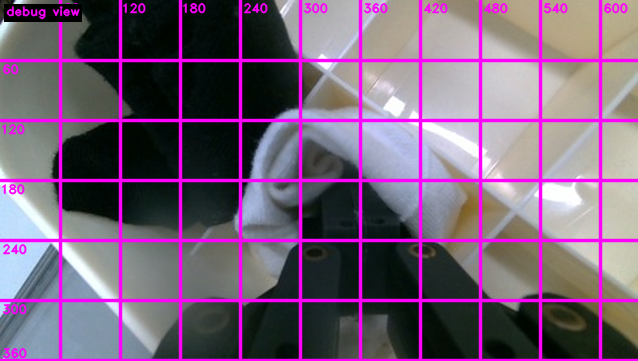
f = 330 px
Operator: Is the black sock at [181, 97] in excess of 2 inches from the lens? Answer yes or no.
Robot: Yes
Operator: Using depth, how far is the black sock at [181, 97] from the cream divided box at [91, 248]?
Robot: Around 1.6 inches, point to point.
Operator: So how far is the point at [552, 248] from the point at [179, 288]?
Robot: Somewhere around 4.4 inches.
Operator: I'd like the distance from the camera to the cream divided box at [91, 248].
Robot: Looks like 2.8 inches.
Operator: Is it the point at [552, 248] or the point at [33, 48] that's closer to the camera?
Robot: The point at [33, 48], I think.
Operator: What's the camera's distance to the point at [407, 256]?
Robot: 2.6 inches.
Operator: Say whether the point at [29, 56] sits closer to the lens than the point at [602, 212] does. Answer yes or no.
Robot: Yes
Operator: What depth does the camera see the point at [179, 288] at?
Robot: 3.2 inches.
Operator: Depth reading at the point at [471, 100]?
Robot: Maybe 4.8 inches.
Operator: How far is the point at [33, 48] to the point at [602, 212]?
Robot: About 6.9 inches.
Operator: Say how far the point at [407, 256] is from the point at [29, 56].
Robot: 4.0 inches
